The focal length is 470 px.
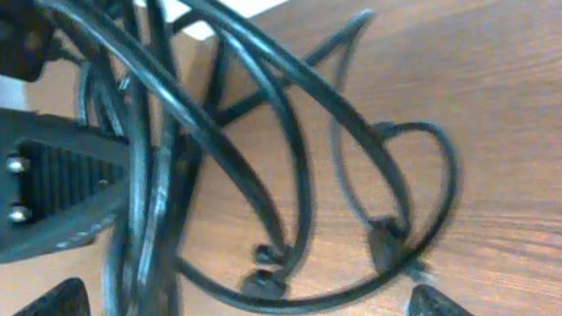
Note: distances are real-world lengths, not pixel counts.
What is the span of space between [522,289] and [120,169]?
340 mm

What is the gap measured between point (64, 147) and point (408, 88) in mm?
444

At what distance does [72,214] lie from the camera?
0.626 feet

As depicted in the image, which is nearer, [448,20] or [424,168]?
[424,168]

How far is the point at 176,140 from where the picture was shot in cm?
13.1

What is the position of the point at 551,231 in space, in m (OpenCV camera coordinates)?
(0.215, 0.058, 0.390)

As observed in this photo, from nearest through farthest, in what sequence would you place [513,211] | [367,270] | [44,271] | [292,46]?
[513,211] → [367,270] → [292,46] → [44,271]

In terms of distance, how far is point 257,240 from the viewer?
66.4cm

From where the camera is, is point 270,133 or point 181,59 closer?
point 270,133

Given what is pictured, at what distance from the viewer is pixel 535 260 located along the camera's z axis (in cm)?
39.0

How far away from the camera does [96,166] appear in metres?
0.195

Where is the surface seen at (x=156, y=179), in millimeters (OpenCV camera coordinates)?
(-36, 6, 135)

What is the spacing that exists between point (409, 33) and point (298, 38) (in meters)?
0.239

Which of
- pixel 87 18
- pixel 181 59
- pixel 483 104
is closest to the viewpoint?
pixel 87 18

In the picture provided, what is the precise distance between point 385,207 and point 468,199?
0.094 metres

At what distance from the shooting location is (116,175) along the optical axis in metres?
0.194

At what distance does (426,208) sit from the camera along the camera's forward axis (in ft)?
1.580

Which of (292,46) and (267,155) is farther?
(292,46)

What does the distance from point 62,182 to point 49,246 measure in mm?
27

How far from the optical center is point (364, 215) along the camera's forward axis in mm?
524

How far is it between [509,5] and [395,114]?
16.4 cm

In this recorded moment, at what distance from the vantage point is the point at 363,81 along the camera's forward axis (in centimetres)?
62.2

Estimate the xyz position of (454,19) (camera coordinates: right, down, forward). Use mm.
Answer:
(198, -160, 543)
